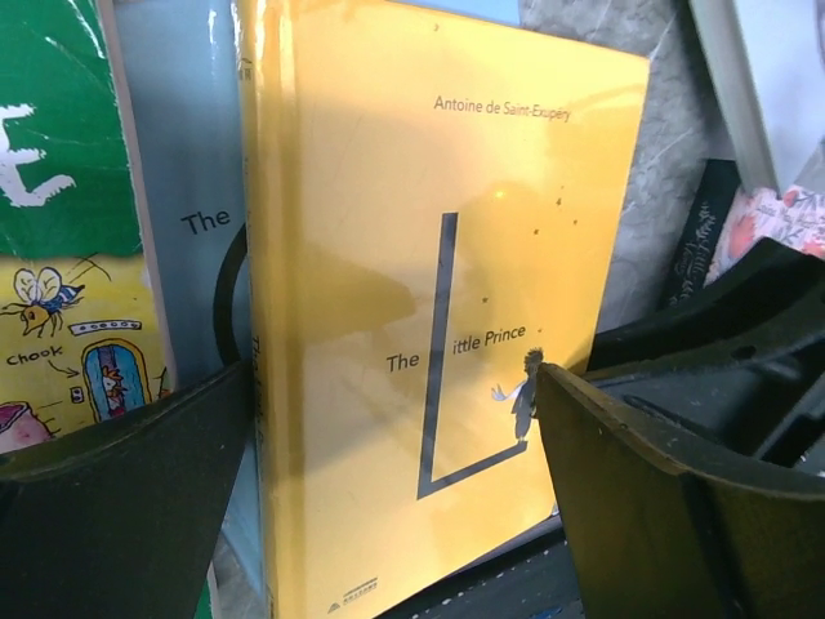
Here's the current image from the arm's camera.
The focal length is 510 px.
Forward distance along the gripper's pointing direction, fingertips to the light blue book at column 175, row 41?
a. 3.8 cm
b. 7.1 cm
a.
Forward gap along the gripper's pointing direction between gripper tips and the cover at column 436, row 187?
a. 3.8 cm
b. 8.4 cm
a.
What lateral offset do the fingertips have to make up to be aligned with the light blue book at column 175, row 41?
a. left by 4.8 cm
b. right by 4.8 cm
a.
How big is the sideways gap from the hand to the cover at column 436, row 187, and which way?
right by 1.3 cm
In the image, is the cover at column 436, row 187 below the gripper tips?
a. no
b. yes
a.
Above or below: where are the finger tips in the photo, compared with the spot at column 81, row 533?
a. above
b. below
a.
